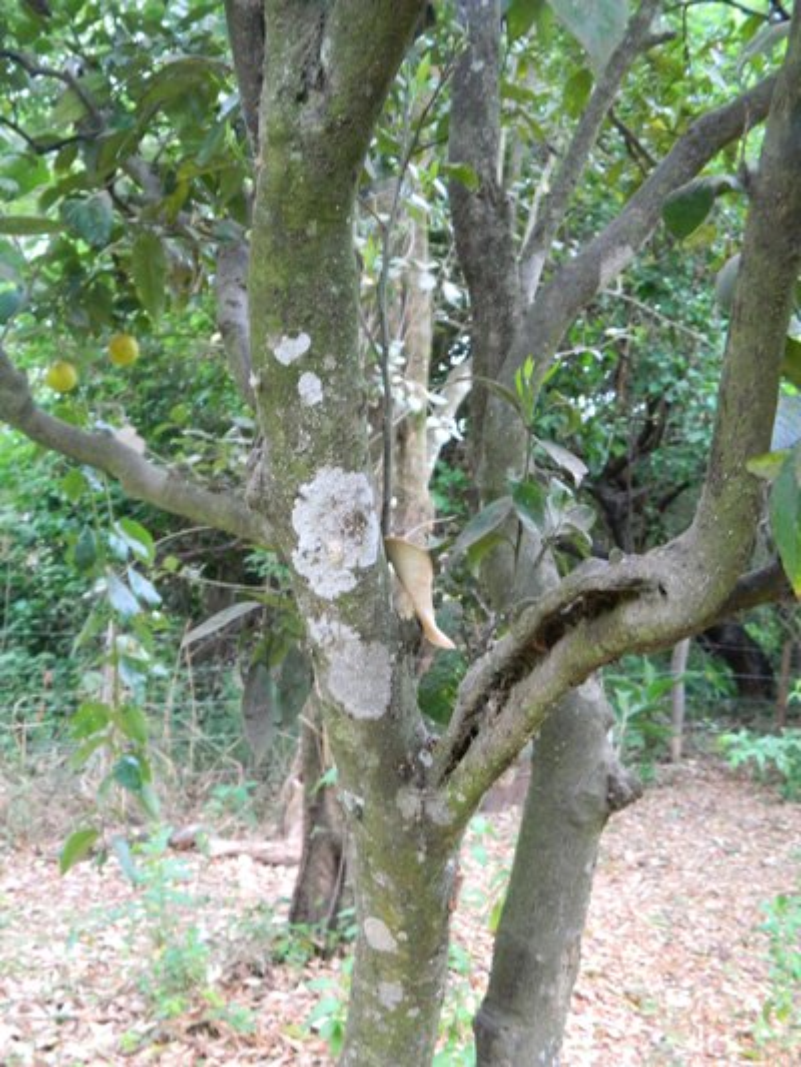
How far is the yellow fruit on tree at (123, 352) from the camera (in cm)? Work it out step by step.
Opposite edges: (123, 333), (123, 367)
Real span ≈ 5.7 cm
Apparent span = 367 − 333 = 34 px
Focal length ≈ 1020 px
Distance = focal length × real span ÷ apparent span = 1020 × 5.7 ÷ 34 = 171.0 cm
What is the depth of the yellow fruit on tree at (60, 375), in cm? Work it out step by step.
Opposite edges: (61, 360), (61, 393)
Real span ≈ 5.2 cm
Apparent span = 393 − 360 = 33 px
Distance = focal length × real span ÷ apparent span = 1020 × 5.2 ÷ 33 = 160.7 cm
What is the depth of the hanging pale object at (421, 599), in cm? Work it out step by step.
Opposite edges: (403, 537), (440, 649)
Real span ≈ 12.0 cm
Apparent span = √((440 − 403)² + (649 − 537)²) = 118 px
Distance = focal length × real span ÷ apparent span = 1020 × 12.0 ÷ 118 = 103.7 cm
